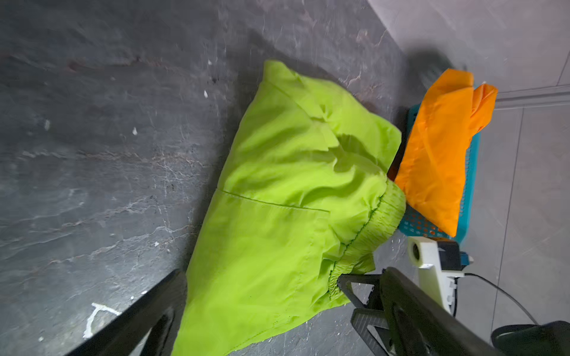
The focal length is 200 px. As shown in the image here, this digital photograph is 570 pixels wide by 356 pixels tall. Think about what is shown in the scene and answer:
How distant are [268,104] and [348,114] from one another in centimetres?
12.5

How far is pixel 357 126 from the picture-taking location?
0.270 m

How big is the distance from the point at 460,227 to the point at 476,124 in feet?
1.038

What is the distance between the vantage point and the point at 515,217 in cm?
53.2

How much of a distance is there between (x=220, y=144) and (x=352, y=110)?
0.555 feet

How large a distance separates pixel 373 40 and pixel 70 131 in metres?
0.393

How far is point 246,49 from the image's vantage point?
185mm

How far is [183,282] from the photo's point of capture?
9.2cm

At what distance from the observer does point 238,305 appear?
172mm

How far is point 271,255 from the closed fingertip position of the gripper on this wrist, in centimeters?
8.9

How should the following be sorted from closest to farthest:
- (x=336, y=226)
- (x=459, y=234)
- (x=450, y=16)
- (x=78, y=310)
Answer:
1. (x=78, y=310)
2. (x=336, y=226)
3. (x=450, y=16)
4. (x=459, y=234)

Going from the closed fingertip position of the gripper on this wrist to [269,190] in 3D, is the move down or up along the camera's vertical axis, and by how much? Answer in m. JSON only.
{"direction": "up", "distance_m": 0.034}

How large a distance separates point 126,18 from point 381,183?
277 mm

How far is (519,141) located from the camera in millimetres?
538

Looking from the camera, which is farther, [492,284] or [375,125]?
[492,284]

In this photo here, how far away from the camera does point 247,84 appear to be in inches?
7.44

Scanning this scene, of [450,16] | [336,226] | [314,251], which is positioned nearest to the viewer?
[314,251]

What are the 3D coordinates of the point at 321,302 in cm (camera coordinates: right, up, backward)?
(5.0, -16.6, -26.7)

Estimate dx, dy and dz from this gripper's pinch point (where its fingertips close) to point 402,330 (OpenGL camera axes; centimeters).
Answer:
(4.8, -0.9, 1.4)

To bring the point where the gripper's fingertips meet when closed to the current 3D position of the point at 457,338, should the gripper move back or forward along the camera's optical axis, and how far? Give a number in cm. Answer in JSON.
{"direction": "back", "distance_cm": 3.6}

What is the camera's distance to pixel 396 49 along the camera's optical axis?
0.392 m

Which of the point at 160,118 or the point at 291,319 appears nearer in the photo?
the point at 160,118

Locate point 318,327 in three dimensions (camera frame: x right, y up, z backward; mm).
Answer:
(53, -226, -307)

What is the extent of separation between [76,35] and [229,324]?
21.8 centimetres

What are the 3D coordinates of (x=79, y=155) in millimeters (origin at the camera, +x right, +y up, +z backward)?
(-124, 8, -121)

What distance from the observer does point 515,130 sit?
0.546 m

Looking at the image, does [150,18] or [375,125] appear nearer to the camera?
[150,18]
